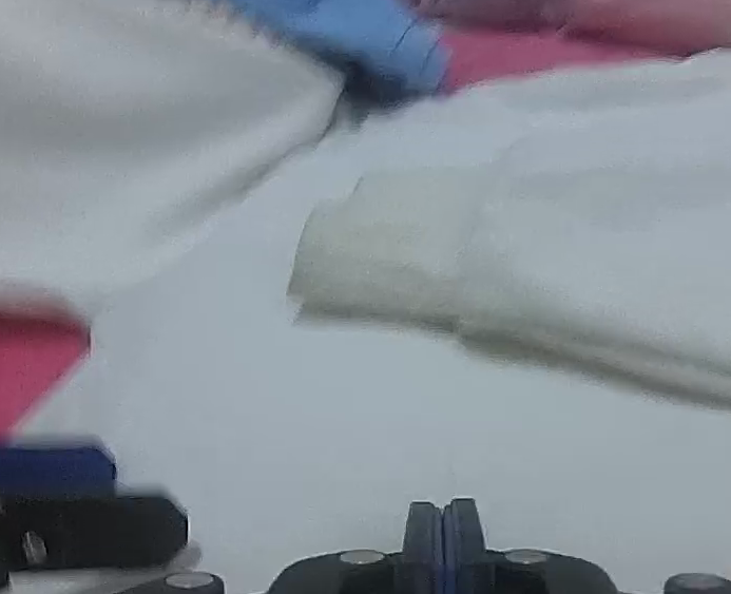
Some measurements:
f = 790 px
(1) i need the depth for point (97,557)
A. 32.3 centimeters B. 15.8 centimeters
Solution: B. 15.8 centimeters
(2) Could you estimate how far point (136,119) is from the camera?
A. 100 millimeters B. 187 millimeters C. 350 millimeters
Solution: C. 350 millimeters
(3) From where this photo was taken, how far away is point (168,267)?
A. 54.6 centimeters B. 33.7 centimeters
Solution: B. 33.7 centimeters
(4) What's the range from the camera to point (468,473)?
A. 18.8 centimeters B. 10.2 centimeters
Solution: A. 18.8 centimeters
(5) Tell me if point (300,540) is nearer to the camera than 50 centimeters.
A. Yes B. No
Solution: A. Yes
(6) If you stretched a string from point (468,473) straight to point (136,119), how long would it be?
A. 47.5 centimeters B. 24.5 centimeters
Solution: B. 24.5 centimeters
